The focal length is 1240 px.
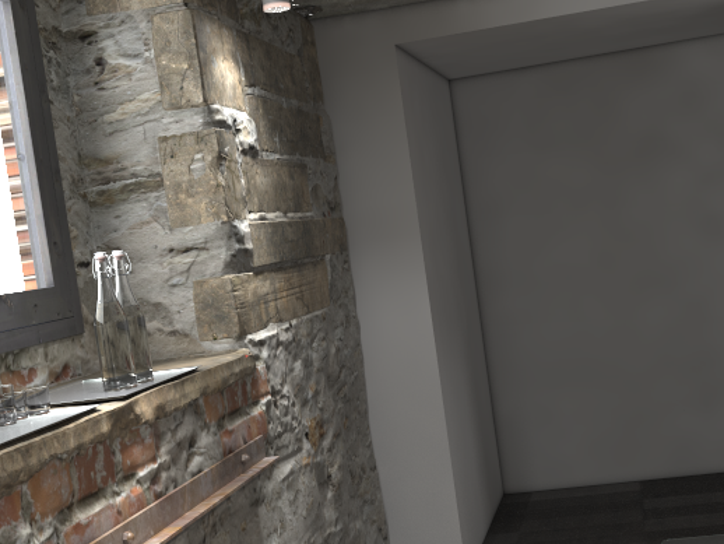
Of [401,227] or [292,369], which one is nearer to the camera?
[292,369]

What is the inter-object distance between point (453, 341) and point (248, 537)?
6.60 ft

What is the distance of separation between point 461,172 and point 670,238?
1034mm

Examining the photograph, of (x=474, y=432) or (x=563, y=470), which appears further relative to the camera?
(x=563, y=470)

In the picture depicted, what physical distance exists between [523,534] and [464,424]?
0.55 meters

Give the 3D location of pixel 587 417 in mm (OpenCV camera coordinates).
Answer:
(1081, 696, 5861)

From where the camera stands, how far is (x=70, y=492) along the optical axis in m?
2.26

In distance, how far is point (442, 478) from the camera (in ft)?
15.2

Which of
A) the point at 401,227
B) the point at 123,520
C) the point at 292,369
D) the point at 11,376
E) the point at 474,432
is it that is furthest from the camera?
the point at 474,432

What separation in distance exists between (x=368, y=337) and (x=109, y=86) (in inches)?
64.8

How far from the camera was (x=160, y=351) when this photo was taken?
338 centimetres

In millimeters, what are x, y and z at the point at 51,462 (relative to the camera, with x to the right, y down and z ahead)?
(-537, 330, 2188)

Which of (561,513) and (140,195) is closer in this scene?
(140,195)

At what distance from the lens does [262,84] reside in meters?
3.83

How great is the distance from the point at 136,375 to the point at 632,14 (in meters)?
2.73

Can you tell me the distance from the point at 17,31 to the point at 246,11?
83 cm

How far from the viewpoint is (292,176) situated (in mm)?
4037

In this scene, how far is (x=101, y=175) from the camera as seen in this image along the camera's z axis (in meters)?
3.40

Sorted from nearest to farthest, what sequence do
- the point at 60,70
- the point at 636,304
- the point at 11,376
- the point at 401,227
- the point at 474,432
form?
the point at 11,376 < the point at 60,70 < the point at 401,227 < the point at 474,432 < the point at 636,304

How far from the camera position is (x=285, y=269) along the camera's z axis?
12.6 ft

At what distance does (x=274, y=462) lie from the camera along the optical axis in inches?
128

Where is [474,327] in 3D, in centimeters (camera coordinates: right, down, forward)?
(52, 26, 571)

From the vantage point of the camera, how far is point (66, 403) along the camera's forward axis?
2.57 m
